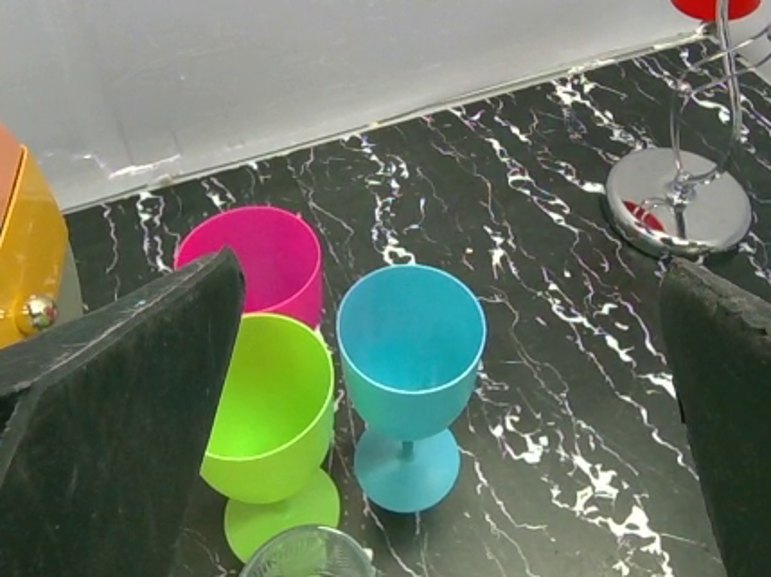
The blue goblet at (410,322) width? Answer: 2.6 inches
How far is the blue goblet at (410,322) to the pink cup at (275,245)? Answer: 4.0 inches
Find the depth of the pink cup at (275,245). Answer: 17.8 inches
